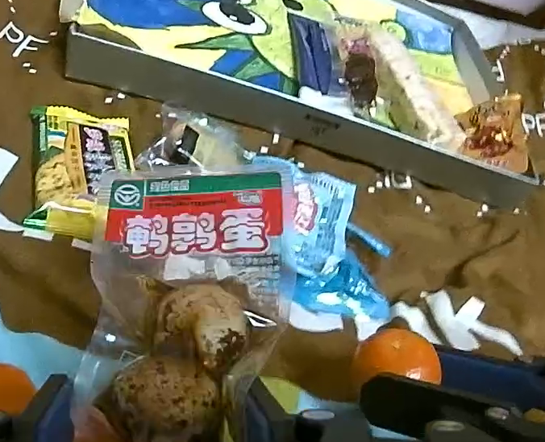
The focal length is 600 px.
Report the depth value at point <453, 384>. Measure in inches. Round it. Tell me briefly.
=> I'd say 8 inches.
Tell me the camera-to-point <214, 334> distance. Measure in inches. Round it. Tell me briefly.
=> Roughly 6 inches.
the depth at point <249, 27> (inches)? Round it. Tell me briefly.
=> It's about 18 inches away.
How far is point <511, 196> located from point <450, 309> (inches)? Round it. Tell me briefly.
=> I'd say 6 inches.
